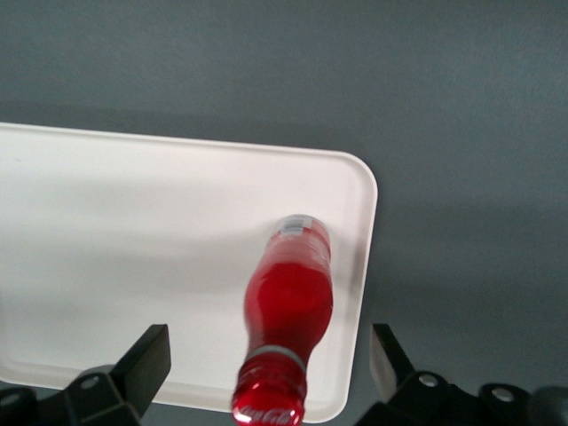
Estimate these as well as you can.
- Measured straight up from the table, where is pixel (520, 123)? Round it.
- About 0 cm.
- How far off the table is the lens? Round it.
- About 29 cm.
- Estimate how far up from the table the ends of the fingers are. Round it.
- About 16 cm.
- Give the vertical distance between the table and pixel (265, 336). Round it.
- About 16 cm.
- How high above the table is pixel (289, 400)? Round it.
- About 20 cm.
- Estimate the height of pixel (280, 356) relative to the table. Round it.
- About 18 cm.
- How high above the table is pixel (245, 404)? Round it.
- About 20 cm.
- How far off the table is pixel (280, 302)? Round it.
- About 14 cm.
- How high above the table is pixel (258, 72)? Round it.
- About 0 cm.
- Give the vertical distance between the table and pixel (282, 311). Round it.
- About 15 cm.
